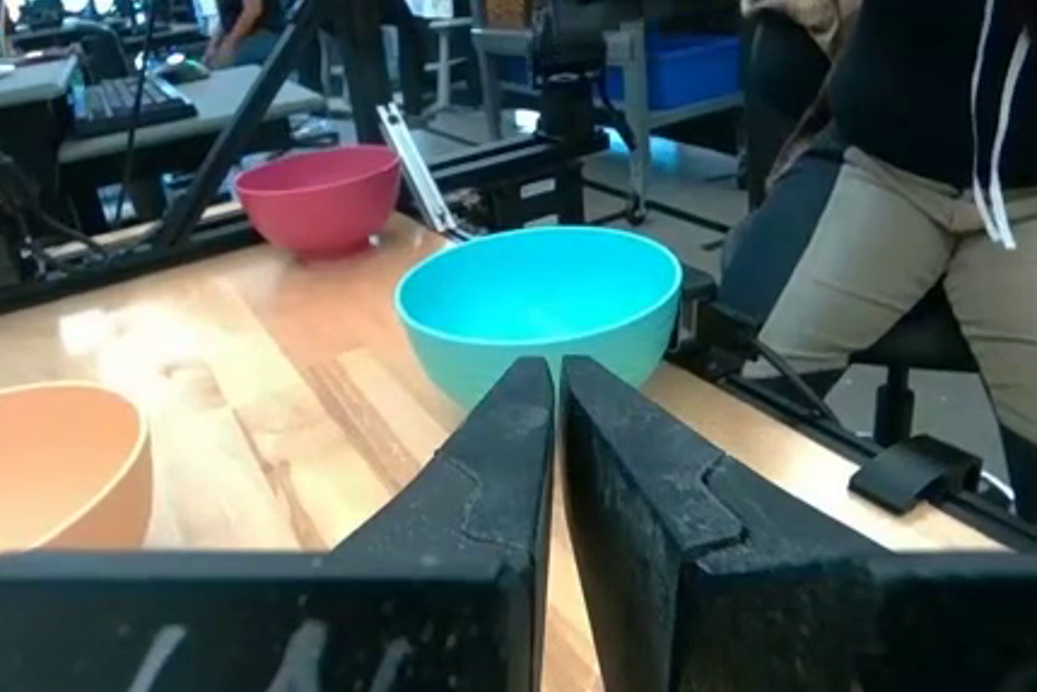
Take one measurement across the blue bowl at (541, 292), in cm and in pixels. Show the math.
Physical size ≈ 12.6 cm
Edges: (409, 329), (679, 294)
Apparent size = √((679 - 409)² + (329 - 294)²) = 272 px
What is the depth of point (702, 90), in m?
3.092
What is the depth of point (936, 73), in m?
0.553
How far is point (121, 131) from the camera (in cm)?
101.5
